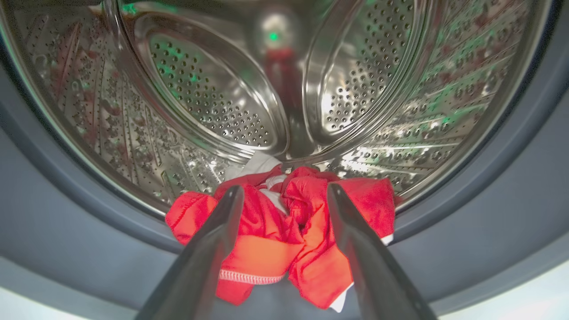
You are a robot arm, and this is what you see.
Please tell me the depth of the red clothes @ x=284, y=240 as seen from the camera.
15.8 centimetres.
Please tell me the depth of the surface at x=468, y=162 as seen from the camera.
12.3 centimetres.
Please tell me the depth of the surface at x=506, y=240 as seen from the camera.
10.1 centimetres.
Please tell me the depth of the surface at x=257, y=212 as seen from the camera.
16.2 centimetres.
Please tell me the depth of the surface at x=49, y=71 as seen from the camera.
25.3 centimetres.
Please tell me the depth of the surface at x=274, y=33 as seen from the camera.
34.4 centimetres.
